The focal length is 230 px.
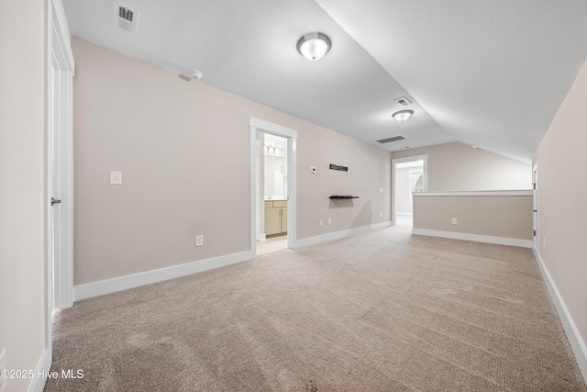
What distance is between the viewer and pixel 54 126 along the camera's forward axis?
189cm

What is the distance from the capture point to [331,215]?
4.78m

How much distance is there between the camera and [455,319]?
167cm

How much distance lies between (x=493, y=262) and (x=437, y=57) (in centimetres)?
286

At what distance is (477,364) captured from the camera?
122cm

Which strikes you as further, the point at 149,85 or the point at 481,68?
the point at 149,85

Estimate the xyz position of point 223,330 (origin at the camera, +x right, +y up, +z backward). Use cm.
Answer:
(-48, -92, -155)

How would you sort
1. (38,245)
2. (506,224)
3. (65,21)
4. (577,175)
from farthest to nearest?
1. (506,224)
2. (65,21)
3. (577,175)
4. (38,245)

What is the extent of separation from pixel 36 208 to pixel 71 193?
110 centimetres

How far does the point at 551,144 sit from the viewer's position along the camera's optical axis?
2.31 metres

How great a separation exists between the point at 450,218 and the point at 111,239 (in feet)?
19.2

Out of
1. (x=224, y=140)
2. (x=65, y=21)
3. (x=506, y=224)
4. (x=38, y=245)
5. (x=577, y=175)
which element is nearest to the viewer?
(x=38, y=245)

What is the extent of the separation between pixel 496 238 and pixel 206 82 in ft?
18.5

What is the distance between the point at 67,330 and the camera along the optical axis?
1.55 metres

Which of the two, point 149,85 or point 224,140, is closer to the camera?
point 149,85

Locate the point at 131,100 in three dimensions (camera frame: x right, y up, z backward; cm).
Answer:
(-164, 97, -229)

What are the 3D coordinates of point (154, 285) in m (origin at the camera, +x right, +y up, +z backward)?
(-1.44, -0.92, -2.34)

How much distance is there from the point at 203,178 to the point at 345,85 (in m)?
2.12

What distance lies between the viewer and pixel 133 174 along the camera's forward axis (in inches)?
90.5

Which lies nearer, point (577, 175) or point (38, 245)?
point (38, 245)

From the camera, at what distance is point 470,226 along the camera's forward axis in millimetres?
4633

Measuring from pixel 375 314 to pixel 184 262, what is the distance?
6.90 ft

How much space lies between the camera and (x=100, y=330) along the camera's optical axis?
1.56 metres
